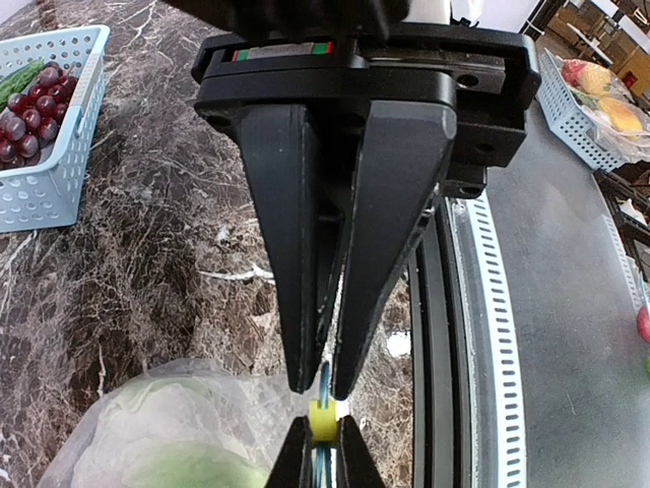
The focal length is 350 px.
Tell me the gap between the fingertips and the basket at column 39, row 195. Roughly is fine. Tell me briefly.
Approximately 25 centimeters.
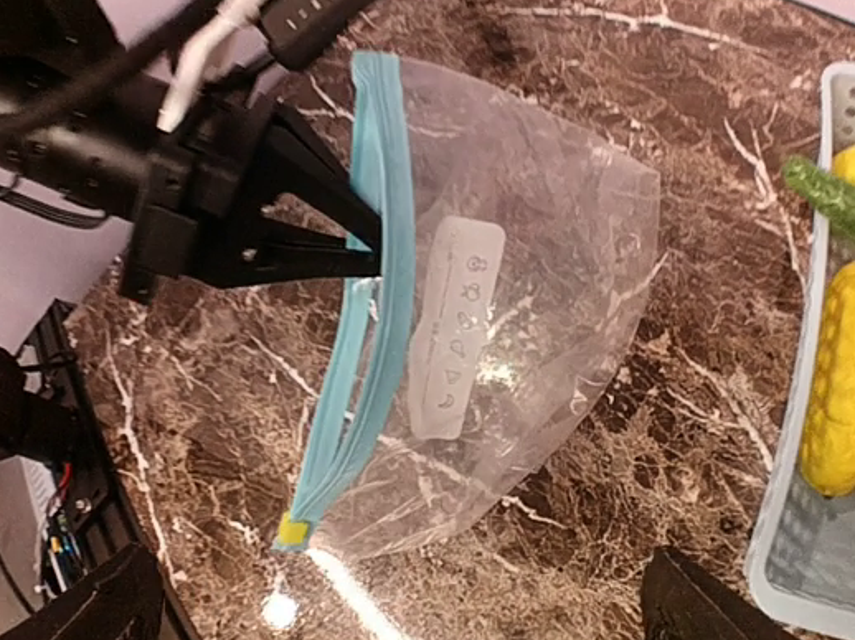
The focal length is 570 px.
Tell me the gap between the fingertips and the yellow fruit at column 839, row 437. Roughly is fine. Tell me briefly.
Approximately 23 centimeters.
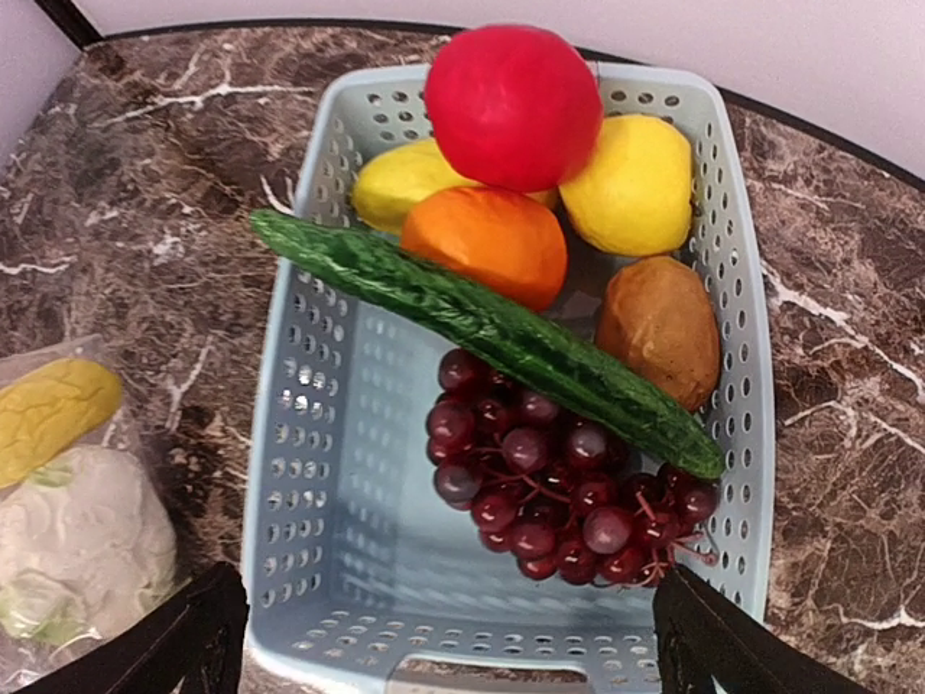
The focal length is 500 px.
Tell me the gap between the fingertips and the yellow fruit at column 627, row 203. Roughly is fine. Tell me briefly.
Approximately 19 centimeters.
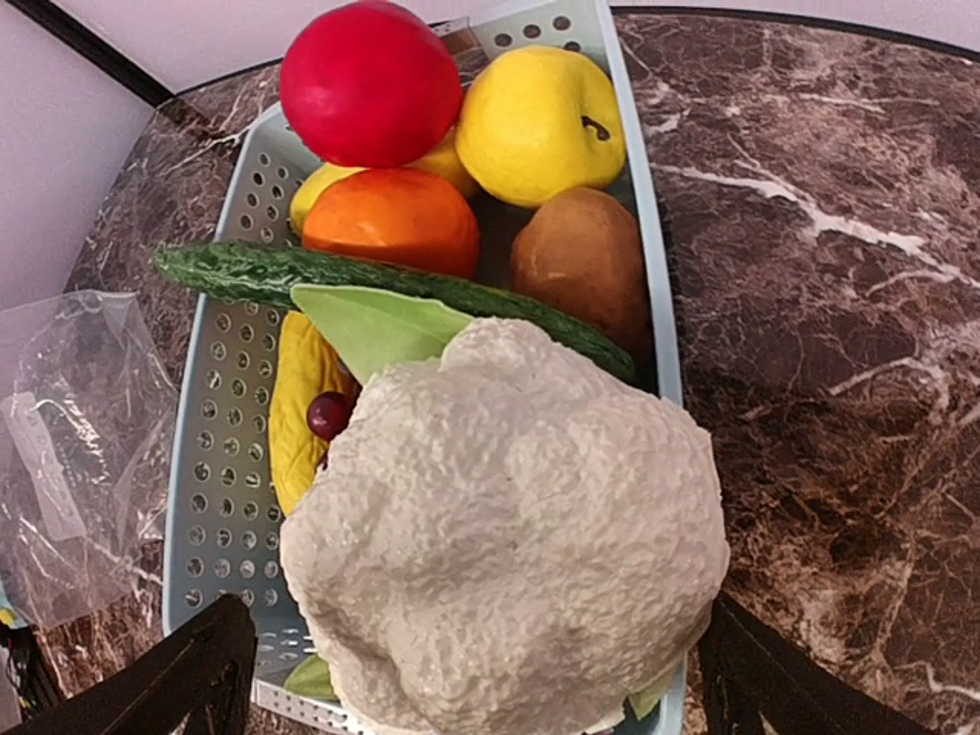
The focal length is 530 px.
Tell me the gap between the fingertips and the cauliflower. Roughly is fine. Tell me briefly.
Approximately 2 centimeters.
